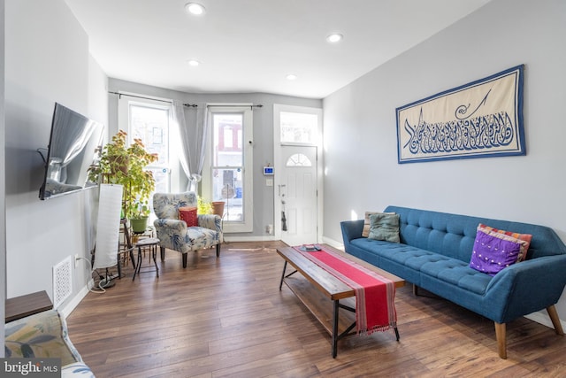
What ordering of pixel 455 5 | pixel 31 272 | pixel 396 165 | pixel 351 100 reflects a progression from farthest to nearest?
pixel 351 100 → pixel 396 165 → pixel 455 5 → pixel 31 272

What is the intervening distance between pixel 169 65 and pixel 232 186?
223cm

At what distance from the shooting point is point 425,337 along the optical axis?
1995 mm

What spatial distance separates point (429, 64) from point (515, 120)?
119 cm

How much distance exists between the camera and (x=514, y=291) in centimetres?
172

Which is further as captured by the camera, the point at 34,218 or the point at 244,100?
the point at 244,100

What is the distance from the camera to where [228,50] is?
324 centimetres

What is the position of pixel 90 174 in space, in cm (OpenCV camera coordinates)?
(-223, -16, 300)

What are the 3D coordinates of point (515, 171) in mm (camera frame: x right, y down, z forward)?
(2024, -154, 2262)

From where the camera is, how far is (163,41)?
119 inches

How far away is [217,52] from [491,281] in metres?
3.62

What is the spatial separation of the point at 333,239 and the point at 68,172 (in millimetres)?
4000

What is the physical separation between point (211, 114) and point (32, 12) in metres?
3.06

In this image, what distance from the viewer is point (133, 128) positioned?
173 inches

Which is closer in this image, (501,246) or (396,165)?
(501,246)

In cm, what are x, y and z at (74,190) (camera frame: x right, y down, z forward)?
(-182, 2, 227)

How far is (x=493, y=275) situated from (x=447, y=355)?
2.40ft

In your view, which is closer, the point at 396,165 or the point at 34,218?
the point at 34,218

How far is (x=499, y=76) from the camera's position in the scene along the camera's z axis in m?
2.31

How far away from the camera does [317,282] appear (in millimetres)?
1966

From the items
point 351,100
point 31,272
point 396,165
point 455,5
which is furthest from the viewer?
point 351,100

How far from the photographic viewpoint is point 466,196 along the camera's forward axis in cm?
265

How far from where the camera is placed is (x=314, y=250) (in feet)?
9.07
